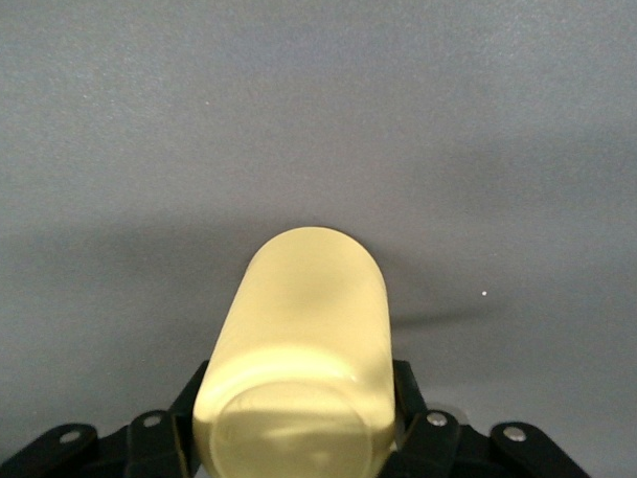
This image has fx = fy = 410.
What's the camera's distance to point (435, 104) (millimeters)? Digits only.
163
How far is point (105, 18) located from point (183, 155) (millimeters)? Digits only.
59
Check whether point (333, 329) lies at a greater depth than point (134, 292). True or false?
false
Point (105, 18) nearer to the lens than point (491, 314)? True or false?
true
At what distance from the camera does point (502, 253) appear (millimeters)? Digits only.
179
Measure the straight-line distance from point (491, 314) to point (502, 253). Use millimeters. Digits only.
30
